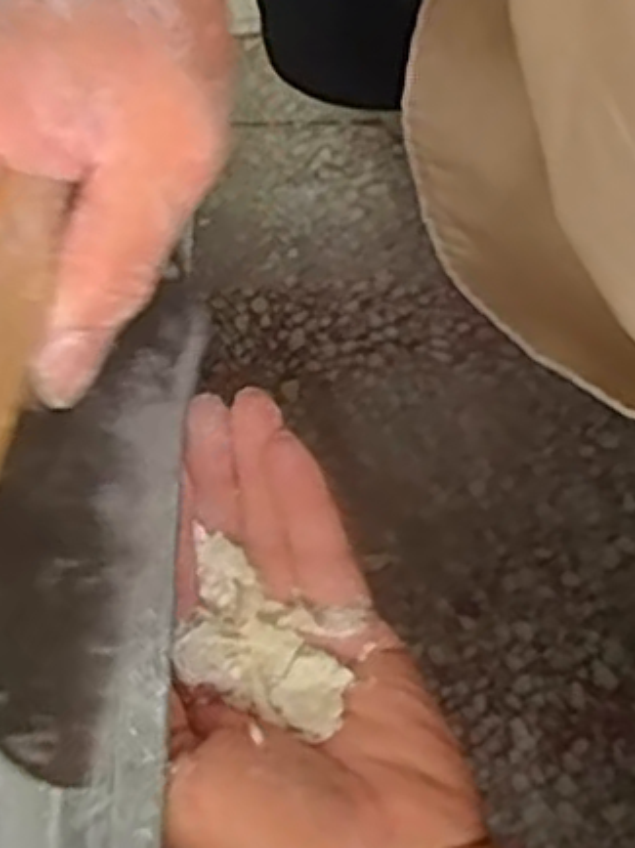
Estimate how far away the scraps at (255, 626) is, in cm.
34.1
